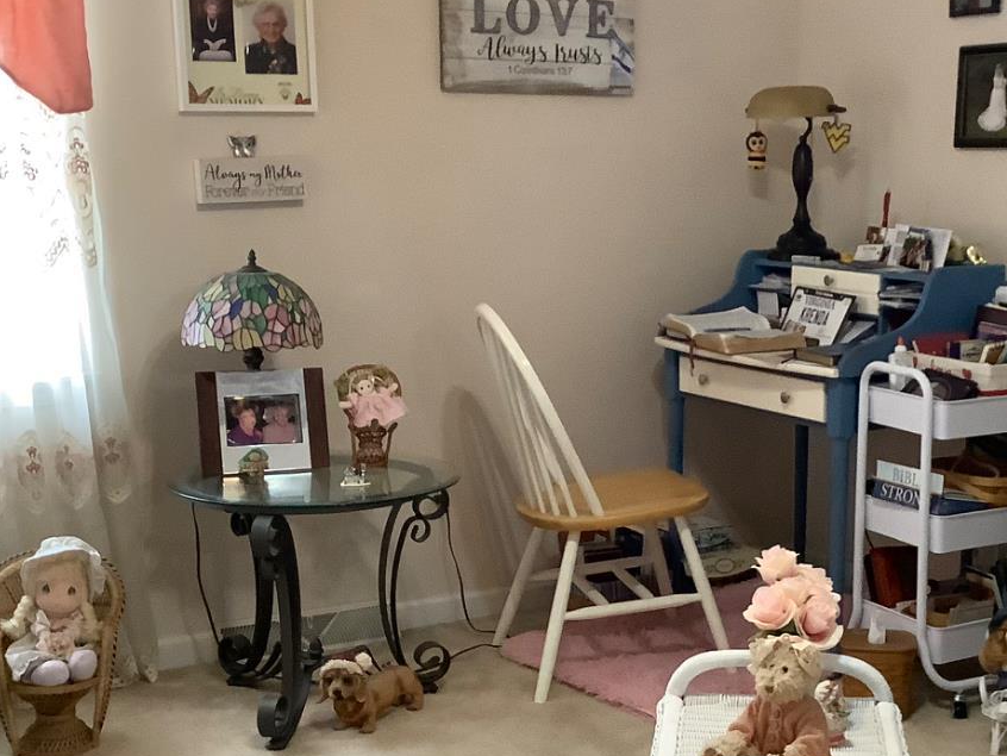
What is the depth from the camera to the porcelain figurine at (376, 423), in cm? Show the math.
Edges: (360, 365), (385, 466)
Actual size parallel to the image plane ~ 24.2 cm
Apparent size = sqrt((385 - 360)**2 + (466 - 365)**2) = 104 px
Focal length ~ 1600 px
Depth = focal length * actual size / apparent size = 1600 * 24.2 / 104 = 372.3 cm
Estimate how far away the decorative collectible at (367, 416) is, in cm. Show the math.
Edges: (358, 365), (383, 467)
Actual size parallel to the image plane ~ 24.3 cm
Apparent size = sqrt((383 - 358)**2 + (467 - 365)**2) = 105 px
Depth = focal length * actual size / apparent size = 1600 * 24.3 / 105 = 370.3 cm
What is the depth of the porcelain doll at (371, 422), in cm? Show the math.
Edges: (360, 364), (385, 466)
Actual size parallel to the image plane ~ 24.2 cm
Apparent size = sqrt((385 - 360)**2 + (466 - 364)**2) = 105 px
Depth = focal length * actual size / apparent size = 1600 * 24.2 / 105 = 368.8 cm
